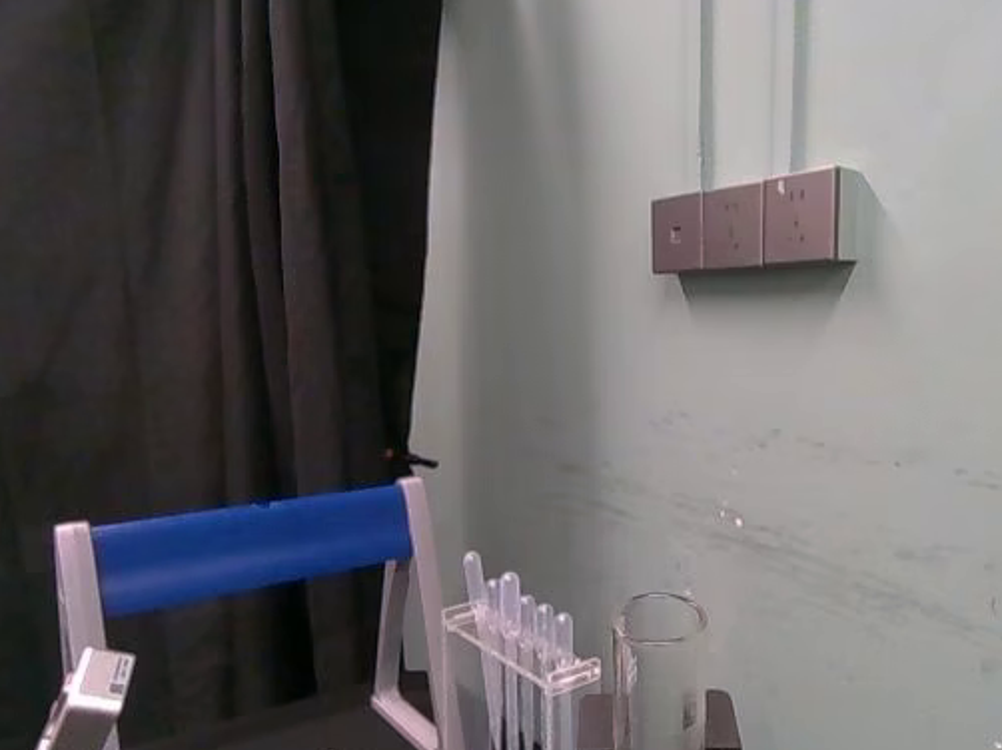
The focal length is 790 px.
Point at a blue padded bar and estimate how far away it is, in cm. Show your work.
Location: (158, 563)
Edge pixels: (101, 572), (409, 525)
Size in the image = √((409 − 101)² + (572 − 525)²) = 312 px
Physical size ≈ 25.1 cm
Distance = focal length × physical size ÷ size in the image = 790 × 25.1 ÷ 312 = 63.6 cm
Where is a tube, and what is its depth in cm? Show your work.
Location: (643, 737)
Edge pixels: (615, 735), (701, 735)
Size in the image = 701 − 615 = 86 px
Physical size ≈ 1.6 cm
Distance = focal length × physical size ÷ size in the image = 790 × 1.6 ÷ 86 = 14.7 cm
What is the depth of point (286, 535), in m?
0.676
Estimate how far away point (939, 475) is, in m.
0.710
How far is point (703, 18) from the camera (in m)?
0.884
